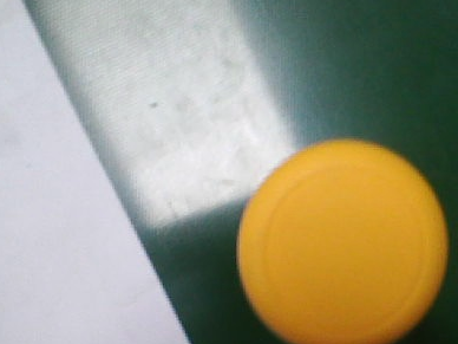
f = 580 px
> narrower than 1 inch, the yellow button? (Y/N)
N
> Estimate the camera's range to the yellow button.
Close to 4 inches.
